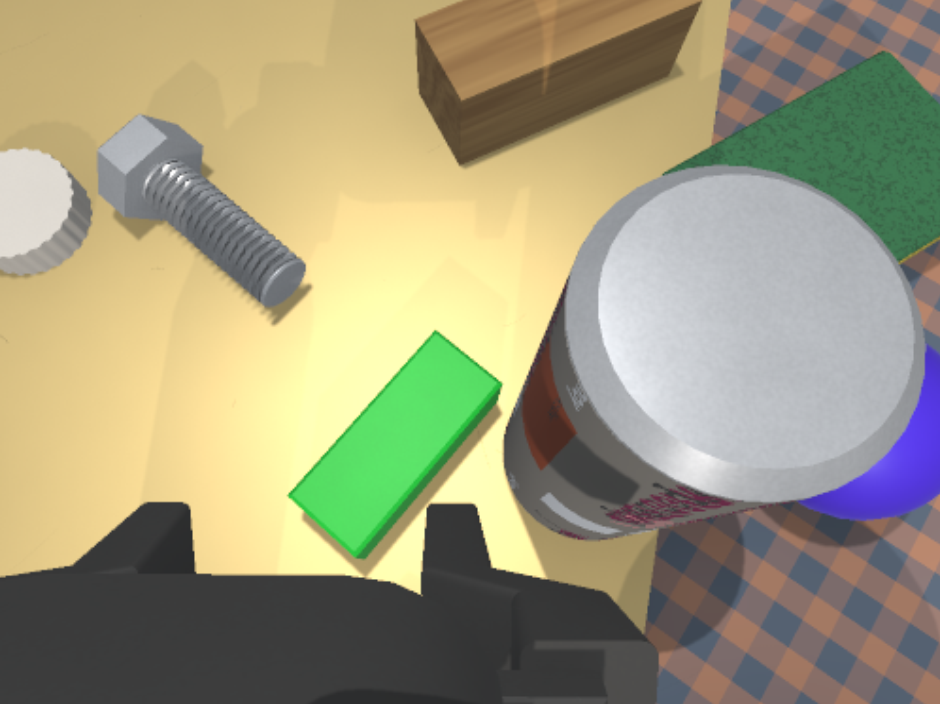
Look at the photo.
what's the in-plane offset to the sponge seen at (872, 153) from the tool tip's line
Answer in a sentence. Aligning the claw with the sponge seen at (872, 153) in the tool frame takes 160 mm right and 79 mm up.
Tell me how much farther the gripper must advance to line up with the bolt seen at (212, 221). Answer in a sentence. Along the tool axis, the bolt seen at (212, 221) sits beyond the tool tip by 102 mm.
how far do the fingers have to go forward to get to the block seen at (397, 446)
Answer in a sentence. To be level with the block seen at (397, 446), the gripper must still advance 65 mm.
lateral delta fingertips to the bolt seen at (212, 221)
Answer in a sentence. The horizontal offset in the image from the tool tip to the bolt seen at (212, 221) is 49 mm left.
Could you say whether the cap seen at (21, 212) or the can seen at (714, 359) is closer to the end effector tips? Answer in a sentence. When the cap seen at (21, 212) and the can seen at (714, 359) are compared by distance to the fingertips, the closer is the can.
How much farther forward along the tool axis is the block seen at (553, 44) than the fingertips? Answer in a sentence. The block seen at (553, 44) lies ahead of the gripper tips, along the gripper axis, by 119 mm.
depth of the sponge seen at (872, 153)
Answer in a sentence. Along the camera's viewing axis, the sponge seen at (872, 153) is 228 mm out.
